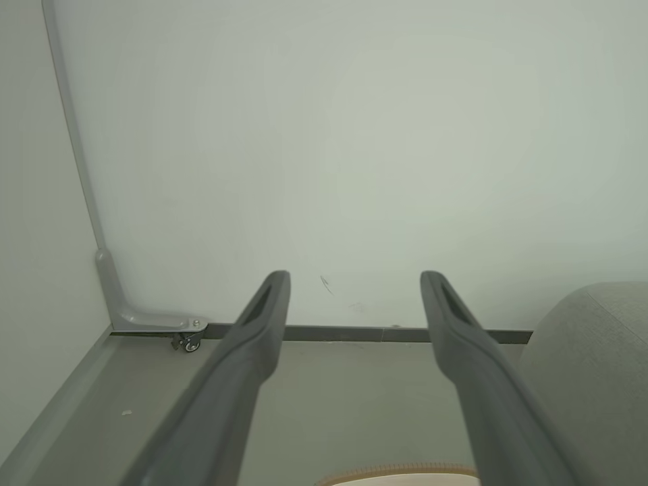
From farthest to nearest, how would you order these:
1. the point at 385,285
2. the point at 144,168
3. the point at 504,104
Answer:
the point at 385,285 > the point at 144,168 > the point at 504,104

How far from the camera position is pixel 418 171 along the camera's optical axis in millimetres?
693

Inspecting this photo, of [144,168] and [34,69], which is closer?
[34,69]

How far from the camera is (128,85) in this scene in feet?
2.12

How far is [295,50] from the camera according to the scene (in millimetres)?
611

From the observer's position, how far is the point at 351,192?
2.351 feet

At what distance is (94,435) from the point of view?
0.62 metres

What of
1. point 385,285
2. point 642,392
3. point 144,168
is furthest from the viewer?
point 385,285

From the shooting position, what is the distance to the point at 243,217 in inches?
29.30

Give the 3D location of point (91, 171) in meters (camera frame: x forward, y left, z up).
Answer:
(0.706, 0.464, 0.142)

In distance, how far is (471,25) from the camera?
22.54 inches

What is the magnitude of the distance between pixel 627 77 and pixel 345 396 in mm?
895

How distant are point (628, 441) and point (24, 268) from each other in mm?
934

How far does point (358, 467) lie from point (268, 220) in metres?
0.53

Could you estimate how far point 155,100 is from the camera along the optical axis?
0.66m

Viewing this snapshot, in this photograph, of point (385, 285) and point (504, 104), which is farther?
point (385, 285)

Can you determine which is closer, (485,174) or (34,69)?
(34,69)

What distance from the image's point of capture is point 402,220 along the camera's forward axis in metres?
0.74

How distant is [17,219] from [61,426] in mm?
384

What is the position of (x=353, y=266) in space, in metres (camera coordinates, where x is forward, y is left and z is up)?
(0.791, -0.072, -0.057)

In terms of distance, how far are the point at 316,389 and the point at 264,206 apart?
425mm

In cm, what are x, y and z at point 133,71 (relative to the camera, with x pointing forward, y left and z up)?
(63.5, 34.2, 31.1)

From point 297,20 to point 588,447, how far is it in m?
0.84
